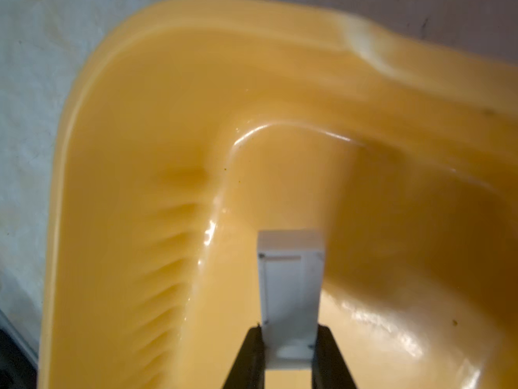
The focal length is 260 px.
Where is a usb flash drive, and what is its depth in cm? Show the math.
Location: (289, 284)
Opposite edges: (259, 300), (319, 300)
Size in pixels = 319 - 259 = 60 px
Physical size: about 1.7 cm
Distance = focal length * physical size / size in pixels = 260 * 1.7 / 60 = 7.4 cm
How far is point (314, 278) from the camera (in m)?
0.071
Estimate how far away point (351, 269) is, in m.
0.108
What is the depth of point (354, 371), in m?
0.115
